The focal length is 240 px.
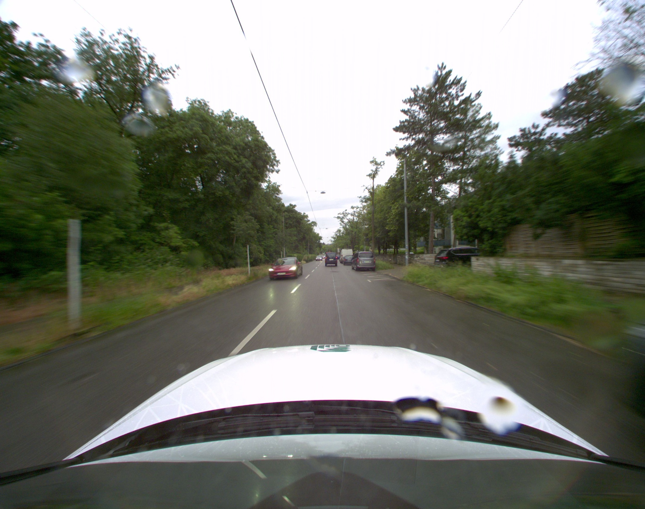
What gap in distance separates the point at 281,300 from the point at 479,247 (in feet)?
39.5

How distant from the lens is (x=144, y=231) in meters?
22.0

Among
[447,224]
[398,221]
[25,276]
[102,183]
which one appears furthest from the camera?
[398,221]

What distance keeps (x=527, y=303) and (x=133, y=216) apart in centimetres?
1704

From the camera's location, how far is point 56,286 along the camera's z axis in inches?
348

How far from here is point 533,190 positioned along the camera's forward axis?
10.6 metres

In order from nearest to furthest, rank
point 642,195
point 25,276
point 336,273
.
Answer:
1. point 642,195
2. point 25,276
3. point 336,273

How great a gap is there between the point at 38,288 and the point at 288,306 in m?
9.33

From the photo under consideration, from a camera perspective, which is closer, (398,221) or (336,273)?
(336,273)

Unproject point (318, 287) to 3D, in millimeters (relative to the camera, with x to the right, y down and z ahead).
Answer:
(-386, 1584, 11145)

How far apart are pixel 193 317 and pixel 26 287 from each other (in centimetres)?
714

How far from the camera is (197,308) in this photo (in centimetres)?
739

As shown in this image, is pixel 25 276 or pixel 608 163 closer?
pixel 608 163

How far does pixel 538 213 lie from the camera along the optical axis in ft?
28.5

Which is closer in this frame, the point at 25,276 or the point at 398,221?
the point at 25,276

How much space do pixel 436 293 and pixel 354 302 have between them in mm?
3968

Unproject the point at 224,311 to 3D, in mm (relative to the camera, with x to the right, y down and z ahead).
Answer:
(-2836, 1598, 6665)

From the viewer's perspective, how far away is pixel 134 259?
14.9 metres

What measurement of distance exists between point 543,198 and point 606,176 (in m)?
3.81

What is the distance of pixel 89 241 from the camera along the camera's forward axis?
494 inches

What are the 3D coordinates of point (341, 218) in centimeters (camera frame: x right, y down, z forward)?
(336, -800, 5578)

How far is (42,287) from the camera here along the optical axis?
864 cm

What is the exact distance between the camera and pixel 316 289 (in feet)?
34.7
